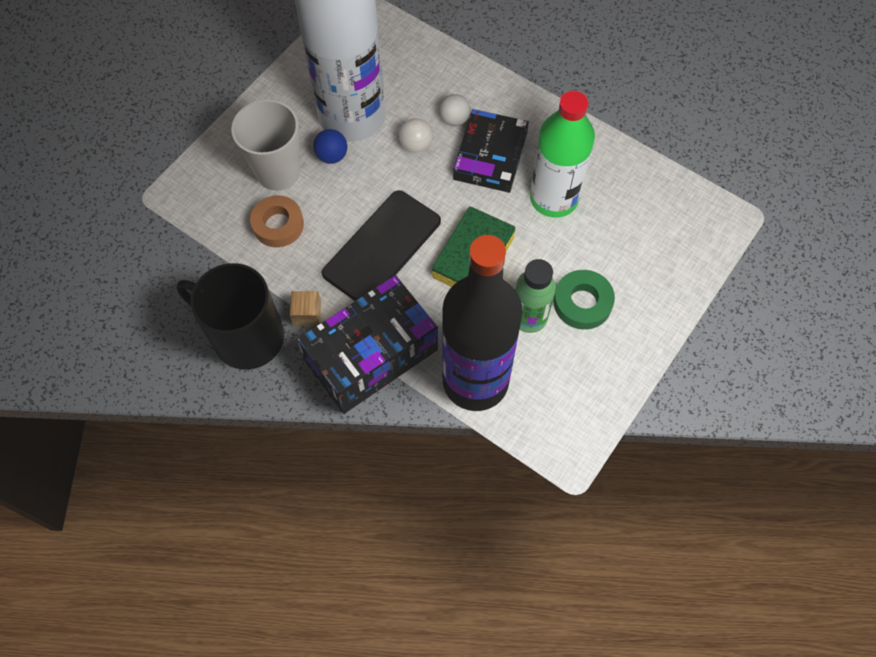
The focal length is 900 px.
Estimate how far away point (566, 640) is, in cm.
154.2
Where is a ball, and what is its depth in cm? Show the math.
Position in the image: (330, 146)
Edge pixels: (313, 146), (347, 146)
Size in pixels = 347 − 313 = 34 px
True size ≈ 4.1 cm
Depth = focal length × true size ÷ size in pixels = 900 × 4.1 ÷ 34 = 108.5 cm
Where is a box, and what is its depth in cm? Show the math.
Position in the image: (369, 343)
Edge pixels: (317, 378), (421, 307)
Size in pixels = √((421 − 317)² + (378 − 307)²) = 126 px
True size ≈ 13.7 cm
Depth = focal length × true size ÷ size in pixels = 900 × 13.7 ÷ 126 = 97.9 cm
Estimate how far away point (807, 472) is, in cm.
165.9
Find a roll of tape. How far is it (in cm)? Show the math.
Position in the image: (271, 209)
Edge pixels: (252, 229), (301, 213)
Size in pixels = √((301 − 252)² + (229 − 213)²) = 52 px
True size ≈ 6.1 cm
Depth = focal length × true size ÷ size in pixels = 900 × 6.1 ÷ 52 = 105.6 cm
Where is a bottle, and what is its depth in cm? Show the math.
Position in the image: (562, 157)
Edge pixels: (537, 147), (589, 160)
Size in pixels = √((589 − 537)² + (160 − 147)²) = 54 px
True size ≈ 6.0 cm
Depth = focal length × true size ÷ size in pixels = 900 × 6.0 ÷ 54 = 100.0 cm
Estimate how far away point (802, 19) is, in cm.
123.9
